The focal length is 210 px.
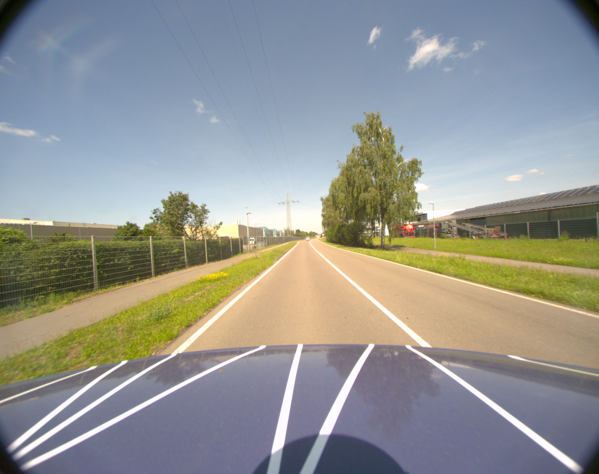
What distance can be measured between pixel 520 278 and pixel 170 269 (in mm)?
15250

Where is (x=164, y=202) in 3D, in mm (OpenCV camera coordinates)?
(-9519, -2534, 14660)

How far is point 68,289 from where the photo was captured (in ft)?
23.0

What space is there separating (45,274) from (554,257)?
25327 mm

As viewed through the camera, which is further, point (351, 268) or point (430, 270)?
point (351, 268)

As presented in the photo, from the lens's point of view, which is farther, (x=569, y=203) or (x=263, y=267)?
(x=569, y=203)

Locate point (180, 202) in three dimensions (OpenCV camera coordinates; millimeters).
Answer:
(-8577, -2627, 14980)

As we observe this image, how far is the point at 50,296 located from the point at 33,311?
1070mm

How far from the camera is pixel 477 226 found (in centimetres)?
3111

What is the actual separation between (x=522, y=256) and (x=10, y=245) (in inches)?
1019

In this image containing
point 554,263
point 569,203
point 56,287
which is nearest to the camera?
point 56,287

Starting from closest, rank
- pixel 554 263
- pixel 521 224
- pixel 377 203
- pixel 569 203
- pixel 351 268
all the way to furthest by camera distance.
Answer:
pixel 351 268 < pixel 554 263 < pixel 377 203 < pixel 569 203 < pixel 521 224

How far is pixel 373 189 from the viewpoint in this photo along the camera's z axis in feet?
69.5

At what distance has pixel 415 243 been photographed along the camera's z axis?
30153 millimetres

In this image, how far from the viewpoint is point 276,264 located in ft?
44.2

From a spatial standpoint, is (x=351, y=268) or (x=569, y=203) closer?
(x=351, y=268)

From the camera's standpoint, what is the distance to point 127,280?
9.34 metres

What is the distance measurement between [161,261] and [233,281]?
587 cm

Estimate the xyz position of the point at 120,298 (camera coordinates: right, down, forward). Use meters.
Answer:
(-5.86, 1.92, 6.85)

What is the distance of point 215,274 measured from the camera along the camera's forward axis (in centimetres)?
1026

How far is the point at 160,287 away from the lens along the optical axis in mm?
8205

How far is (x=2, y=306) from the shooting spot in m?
5.95

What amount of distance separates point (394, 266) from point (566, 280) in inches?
223
